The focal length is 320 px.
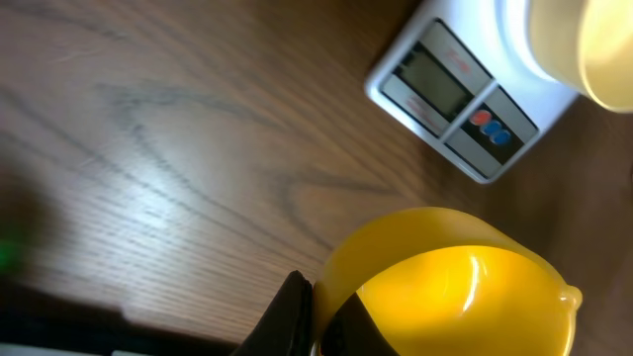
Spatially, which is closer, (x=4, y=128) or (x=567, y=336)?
(x=567, y=336)

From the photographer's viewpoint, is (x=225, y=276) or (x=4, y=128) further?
(x=225, y=276)

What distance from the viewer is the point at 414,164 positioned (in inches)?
10.36

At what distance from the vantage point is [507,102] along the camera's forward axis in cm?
23.5

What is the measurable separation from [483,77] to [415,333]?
184 mm

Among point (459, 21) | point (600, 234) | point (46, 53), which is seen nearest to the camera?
point (46, 53)

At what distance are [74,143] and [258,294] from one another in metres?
0.18

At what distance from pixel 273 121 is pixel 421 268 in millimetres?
145

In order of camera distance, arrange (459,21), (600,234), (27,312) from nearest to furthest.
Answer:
(459,21) < (27,312) < (600,234)

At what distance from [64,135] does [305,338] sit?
19.2cm

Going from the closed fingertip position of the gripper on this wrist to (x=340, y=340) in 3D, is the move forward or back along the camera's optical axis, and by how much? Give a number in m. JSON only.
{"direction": "back", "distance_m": 0.034}

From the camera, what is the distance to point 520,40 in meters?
0.20

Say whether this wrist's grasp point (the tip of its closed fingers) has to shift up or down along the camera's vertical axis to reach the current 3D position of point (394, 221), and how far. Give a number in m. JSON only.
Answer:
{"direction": "up", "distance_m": 0.022}

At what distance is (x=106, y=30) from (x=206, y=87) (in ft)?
0.18

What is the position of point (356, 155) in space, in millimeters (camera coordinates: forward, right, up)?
(243, 28, 17)

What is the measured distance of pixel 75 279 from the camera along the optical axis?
0.735 ft

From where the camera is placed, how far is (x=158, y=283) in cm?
24.5

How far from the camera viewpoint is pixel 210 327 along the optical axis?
0.28 m

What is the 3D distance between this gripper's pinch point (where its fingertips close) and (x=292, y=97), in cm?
14.4

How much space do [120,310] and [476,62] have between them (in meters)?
0.32

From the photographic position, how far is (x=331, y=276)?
0.08 m

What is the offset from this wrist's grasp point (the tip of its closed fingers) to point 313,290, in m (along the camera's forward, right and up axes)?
(-0.010, -0.001, 0.004)

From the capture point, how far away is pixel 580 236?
15.05 inches

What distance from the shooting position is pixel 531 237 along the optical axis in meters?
0.35

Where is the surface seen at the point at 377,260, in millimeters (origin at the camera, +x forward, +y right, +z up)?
(76, 14, -19)

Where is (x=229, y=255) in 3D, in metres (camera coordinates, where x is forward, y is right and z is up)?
(0.251, -0.070, -0.061)

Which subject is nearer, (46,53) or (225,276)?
(46,53)
